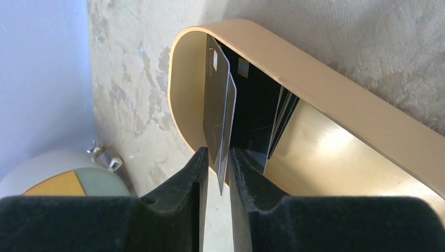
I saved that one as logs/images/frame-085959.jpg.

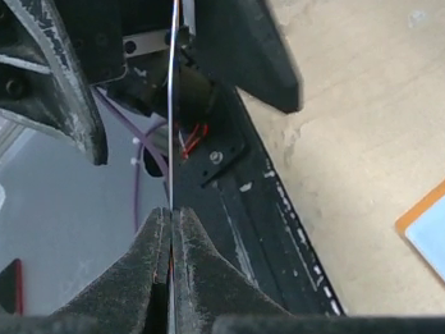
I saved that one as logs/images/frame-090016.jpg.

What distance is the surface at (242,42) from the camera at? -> 20.6 cm.
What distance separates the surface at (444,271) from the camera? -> 38.4 cm.
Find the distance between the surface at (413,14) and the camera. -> 49.0 cm.
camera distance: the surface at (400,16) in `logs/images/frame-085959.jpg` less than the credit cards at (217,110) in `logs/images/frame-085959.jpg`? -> Yes.
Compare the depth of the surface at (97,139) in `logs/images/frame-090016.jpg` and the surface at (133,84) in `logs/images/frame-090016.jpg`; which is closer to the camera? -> The surface at (97,139) in `logs/images/frame-090016.jpg`.
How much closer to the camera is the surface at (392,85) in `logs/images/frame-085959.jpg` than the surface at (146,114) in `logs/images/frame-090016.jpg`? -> 43.8 cm.
